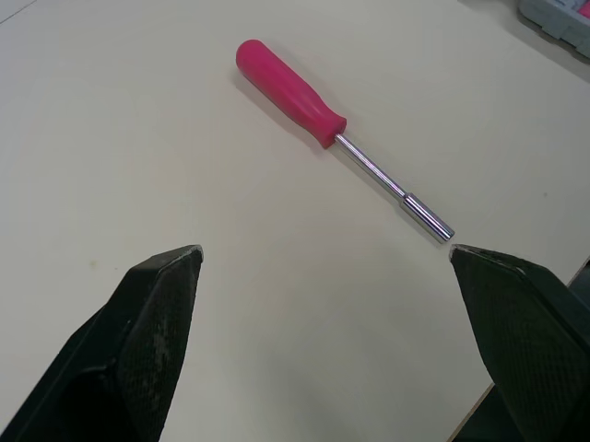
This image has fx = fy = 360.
**distance camera the spot at pixel (554,50)
Reply in plain English.**
Maybe 239 mm.

**depth check: the spot at pixel (516,335) vs the spot at pixel (371,158), which is farther
Reply in plain English.**
The spot at pixel (371,158), I'd say.

**Estimate how far the spot at pixel (516,335) lies from the spot at pixel (371,158) in the physical scene. Reply in plain English.**
They're about 163 mm apart.

**Does the camera see the spot at pixel (348,83) at a greater distance than the spot at pixel (285,297)? Yes or no?**
yes

**Give the depth of the spot at pixel (280,82) relative to the camera. Reply in plain English.**
About 221 mm from the camera.

